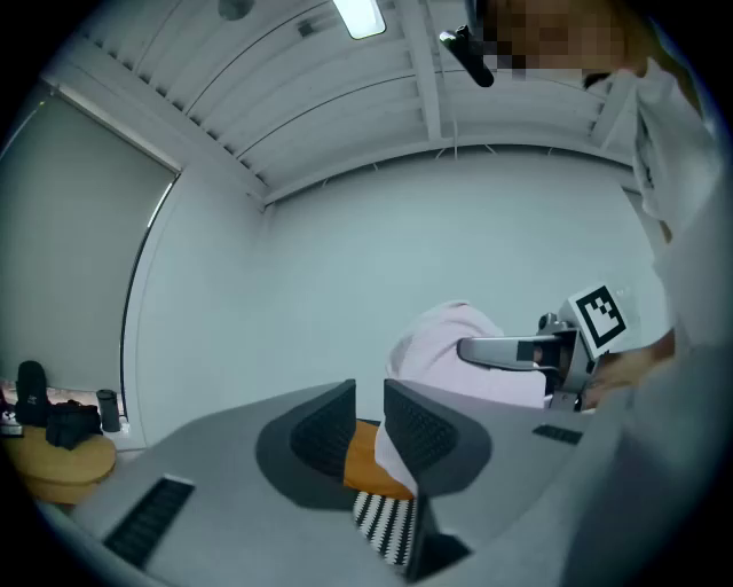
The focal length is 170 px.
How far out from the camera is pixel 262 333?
141.6cm

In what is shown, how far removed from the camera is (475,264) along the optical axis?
1.00 metres

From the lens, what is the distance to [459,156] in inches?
48.65

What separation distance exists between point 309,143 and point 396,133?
2.718ft

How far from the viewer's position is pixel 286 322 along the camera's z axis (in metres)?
1.35

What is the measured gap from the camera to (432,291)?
3.448 feet

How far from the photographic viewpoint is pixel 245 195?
1.57m

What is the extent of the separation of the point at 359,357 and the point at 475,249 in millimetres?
1053

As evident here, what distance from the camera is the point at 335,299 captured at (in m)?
1.26

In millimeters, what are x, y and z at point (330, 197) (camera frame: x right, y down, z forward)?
(-370, -955, 1587)

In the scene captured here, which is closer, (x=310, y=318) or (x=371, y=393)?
(x=371, y=393)

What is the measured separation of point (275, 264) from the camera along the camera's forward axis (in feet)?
5.21

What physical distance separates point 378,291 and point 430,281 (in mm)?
347

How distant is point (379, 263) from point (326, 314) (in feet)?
1.77

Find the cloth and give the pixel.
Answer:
[431,349]

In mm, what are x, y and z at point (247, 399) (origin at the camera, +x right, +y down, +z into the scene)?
(-1130, 1012, 1293)

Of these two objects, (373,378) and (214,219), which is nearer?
(373,378)
